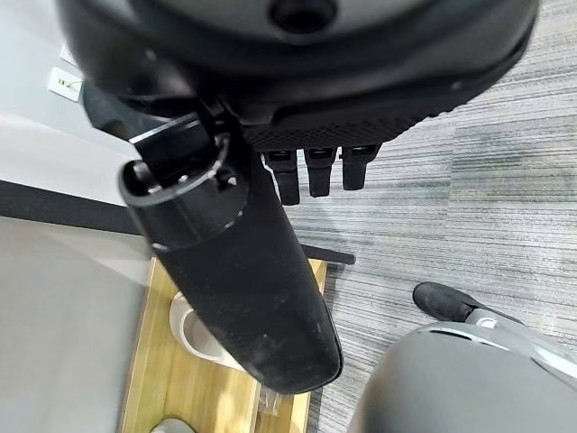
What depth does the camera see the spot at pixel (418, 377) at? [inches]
About 5 inches.
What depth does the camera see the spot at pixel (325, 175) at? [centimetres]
About 15 centimetres.
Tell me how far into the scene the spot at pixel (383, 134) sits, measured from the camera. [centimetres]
About 7 centimetres.
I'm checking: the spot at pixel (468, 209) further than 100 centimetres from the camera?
No.
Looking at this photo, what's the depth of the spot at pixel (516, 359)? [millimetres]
About 154 millimetres.
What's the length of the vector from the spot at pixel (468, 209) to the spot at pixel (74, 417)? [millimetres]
About 812 millimetres.
